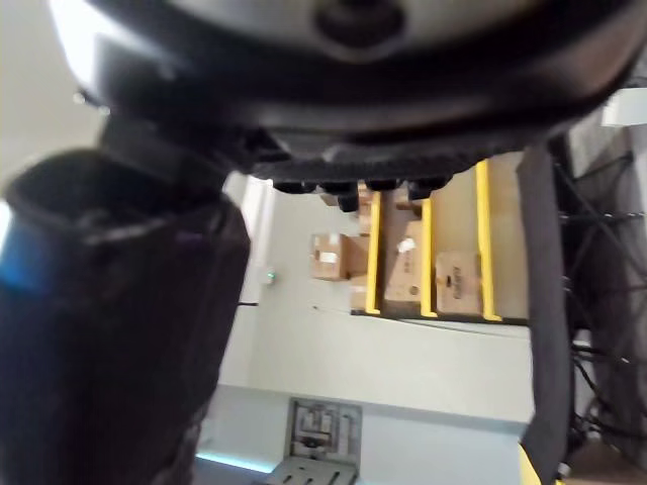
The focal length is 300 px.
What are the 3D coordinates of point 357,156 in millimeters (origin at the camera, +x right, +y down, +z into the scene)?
(6, -19, 63)

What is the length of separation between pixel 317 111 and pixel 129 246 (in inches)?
1.55

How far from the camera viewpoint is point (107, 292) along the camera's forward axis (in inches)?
2.09

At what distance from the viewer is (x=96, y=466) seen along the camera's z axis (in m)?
0.060

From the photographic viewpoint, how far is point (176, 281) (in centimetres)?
6.1

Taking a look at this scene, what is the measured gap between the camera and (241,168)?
65 mm

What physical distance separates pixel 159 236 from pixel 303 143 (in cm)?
3.2

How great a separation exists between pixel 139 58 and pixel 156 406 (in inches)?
2.53

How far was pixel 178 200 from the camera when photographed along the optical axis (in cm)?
5.9

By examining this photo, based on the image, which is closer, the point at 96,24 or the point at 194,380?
the point at 96,24

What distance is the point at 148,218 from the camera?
5.4 cm

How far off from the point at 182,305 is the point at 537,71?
76 millimetres

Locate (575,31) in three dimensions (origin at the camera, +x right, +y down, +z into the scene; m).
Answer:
(0.037, -0.032, 0.044)

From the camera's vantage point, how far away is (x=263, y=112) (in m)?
0.051

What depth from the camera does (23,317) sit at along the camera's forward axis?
0.050 m

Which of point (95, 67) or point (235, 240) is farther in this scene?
point (235, 240)

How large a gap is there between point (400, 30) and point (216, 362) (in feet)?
0.248

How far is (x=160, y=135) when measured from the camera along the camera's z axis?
0.183ft

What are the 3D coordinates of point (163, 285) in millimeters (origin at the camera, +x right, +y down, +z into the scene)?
(-32, 7, 59)
